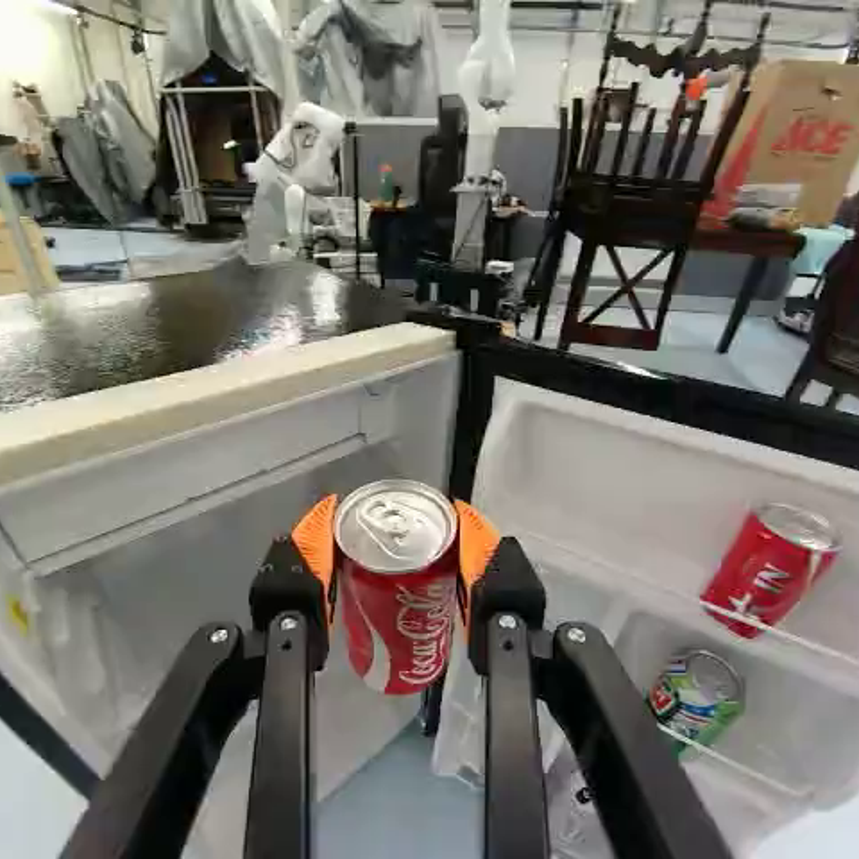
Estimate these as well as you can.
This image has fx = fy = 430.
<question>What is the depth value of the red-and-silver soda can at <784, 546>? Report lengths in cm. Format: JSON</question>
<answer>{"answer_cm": 29.5}</answer>
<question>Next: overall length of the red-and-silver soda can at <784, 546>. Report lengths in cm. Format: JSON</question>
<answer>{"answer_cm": 9.0}</answer>
